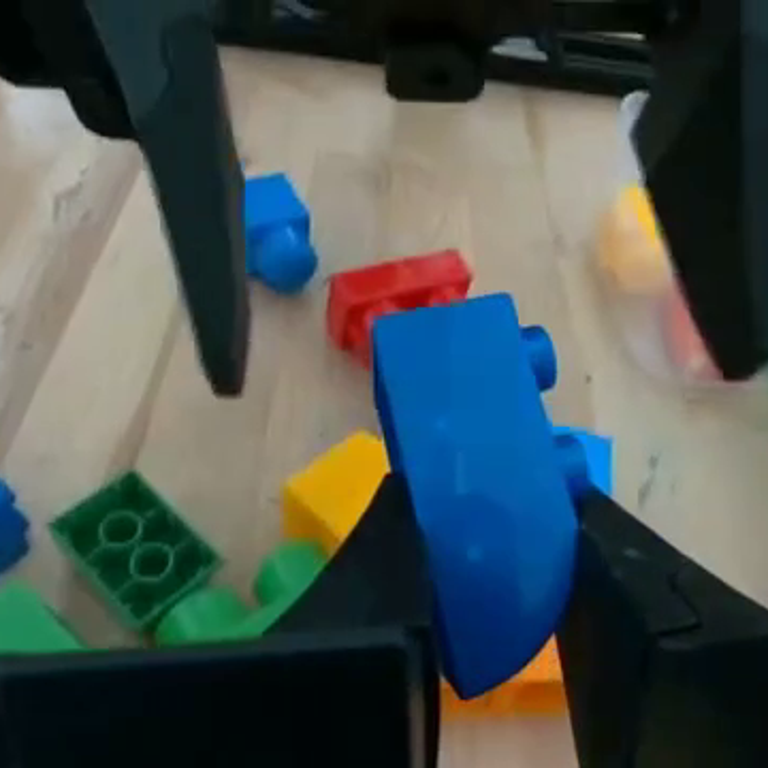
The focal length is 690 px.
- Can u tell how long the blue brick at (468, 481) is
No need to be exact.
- 5 cm
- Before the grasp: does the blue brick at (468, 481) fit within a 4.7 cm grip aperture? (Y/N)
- Y
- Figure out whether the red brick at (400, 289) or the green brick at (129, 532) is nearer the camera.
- the green brick
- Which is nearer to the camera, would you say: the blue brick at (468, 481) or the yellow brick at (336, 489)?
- the blue brick
